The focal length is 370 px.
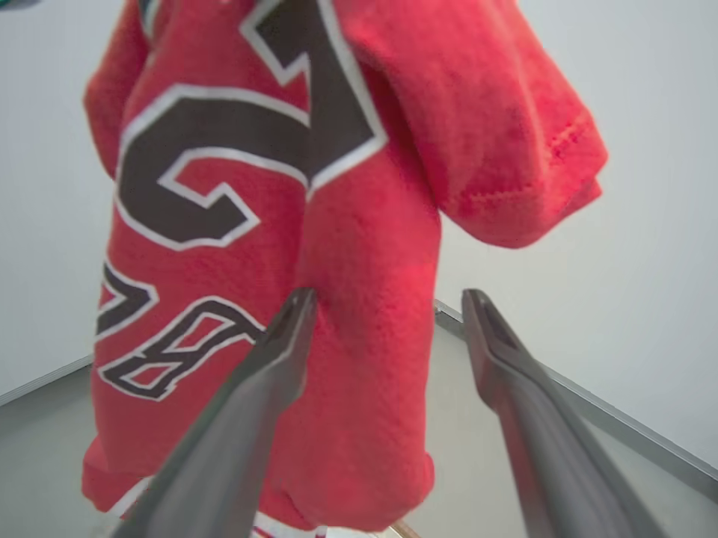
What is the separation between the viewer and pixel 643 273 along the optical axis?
0.492 m

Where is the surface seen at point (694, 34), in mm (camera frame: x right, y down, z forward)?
(372, -261, 369)

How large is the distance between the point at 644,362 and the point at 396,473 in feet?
1.936

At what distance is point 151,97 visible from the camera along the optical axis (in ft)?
0.312

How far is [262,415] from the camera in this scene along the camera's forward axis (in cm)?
7.4

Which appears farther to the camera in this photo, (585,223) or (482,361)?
(585,223)

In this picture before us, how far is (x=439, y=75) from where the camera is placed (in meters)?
0.082

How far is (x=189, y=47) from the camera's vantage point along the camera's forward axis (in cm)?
9.0

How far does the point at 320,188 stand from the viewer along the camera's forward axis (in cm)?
9.8

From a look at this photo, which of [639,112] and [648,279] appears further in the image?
[648,279]

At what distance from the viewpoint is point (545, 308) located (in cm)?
60.9

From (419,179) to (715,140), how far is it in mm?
511

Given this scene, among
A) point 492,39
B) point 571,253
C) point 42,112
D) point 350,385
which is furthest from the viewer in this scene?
point 571,253

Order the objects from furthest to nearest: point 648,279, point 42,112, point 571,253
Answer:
point 571,253 → point 648,279 → point 42,112

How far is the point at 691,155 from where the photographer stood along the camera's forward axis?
0.412 meters

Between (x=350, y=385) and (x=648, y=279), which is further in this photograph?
(x=648, y=279)

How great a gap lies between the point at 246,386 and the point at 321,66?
0.244 feet

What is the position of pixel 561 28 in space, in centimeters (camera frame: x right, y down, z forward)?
(26.1, -31.1, 44.9)

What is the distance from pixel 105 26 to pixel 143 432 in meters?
0.466

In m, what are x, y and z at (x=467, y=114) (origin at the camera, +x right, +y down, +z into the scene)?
(0.026, -0.037, 0.086)

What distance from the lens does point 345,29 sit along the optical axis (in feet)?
0.268

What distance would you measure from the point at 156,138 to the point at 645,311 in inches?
24.85

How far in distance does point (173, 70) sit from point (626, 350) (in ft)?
2.203
